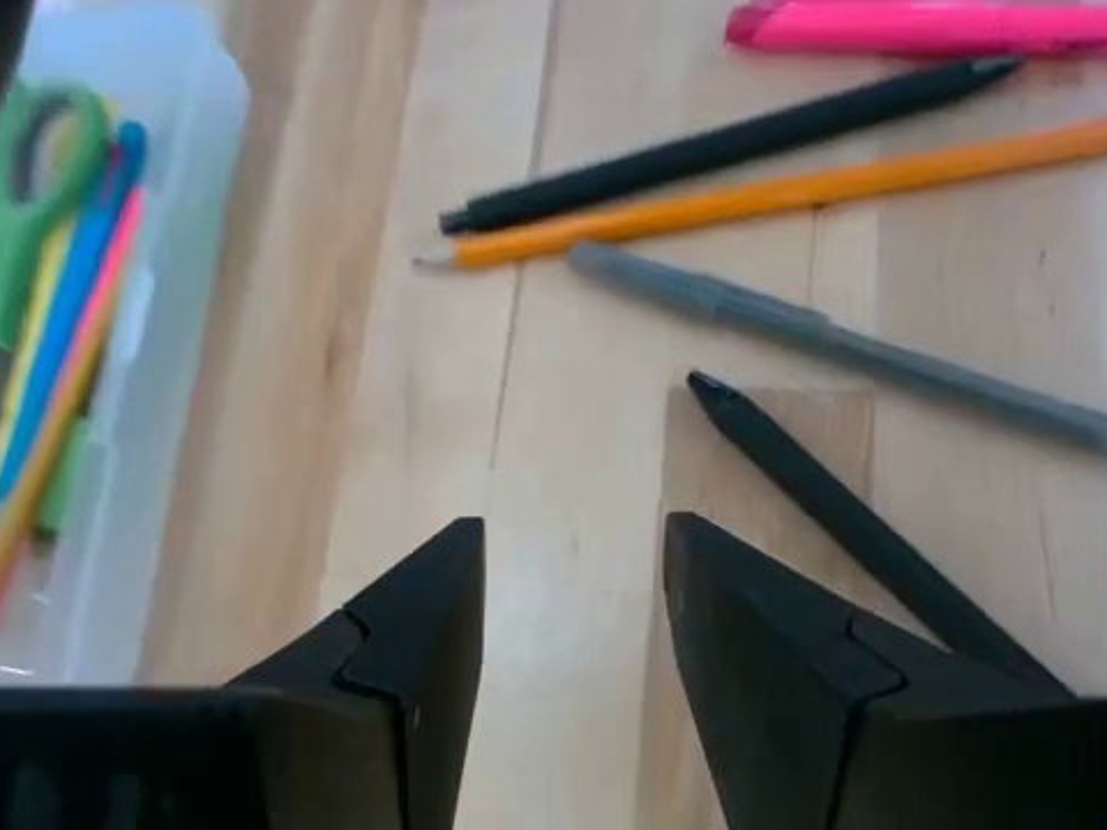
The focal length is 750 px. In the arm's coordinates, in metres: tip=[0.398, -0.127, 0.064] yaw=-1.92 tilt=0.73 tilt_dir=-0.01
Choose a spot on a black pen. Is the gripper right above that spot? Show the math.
Black pen: pixel (916, 91)
Going straight down, the gripper lands at: (642, 599)
Gap right in the image ≈ 0.074 m
Gap up in the image ≈ 0.114 m
Image right, in the arm's axes = (cos(yaw), sin(yaw)) = (cos(-1.92), sin(-1.92)) = (-0.342, -0.940)
Image up, in the arm's axes = (-sin(yaw), cos(yaw)) = (0.940, -0.342)
Move = gap right * image right + gap up * image up = 0.074 * (-0.342, -0.940) + 0.114 * (0.940, -0.342) = (0.082, -0.109) m
Goal = tip + move = (0.398, -0.127) + (0.082, -0.109) = (0.480, -0.236) m
Length of the move = sqrt(0.082^2 + (-0.109)^2) = 0.136 m
Lined up (within 0.02 m)? 0.136 >= 0.02, so no
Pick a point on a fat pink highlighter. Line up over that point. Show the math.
Fat pink highlighter: pixel (778, 33)
Going straight down, the gripper lands at: (642, 599)
Gap right in the image ≈ 0.046 m
Gap up in the image ≈ 0.142 m
Image right, in the arm's axes = (cos(yaw), sin(yaw)) = (cos(-1.92), sin(-1.92)) = (-0.342, -0.940)
Image up, in the arm's axes = (-sin(yaw), cos(yaw)) = (0.940, -0.342)
Move = gap right * image right + gap up * image up = 0.046 * (-0.342, -0.940) + 0.142 * (0.940, -0.342) = (0.118, -0.092) m
Goal = tip + move = (0.398, -0.127) + (0.118, -0.092) = (0.516, -0.219) m
Length of the move = sqrt(0.118^2 + (-0.092)^2) = 0.150 m
Lined up before moving (within 0.02 m)? 0.150 >= 0.02, so no
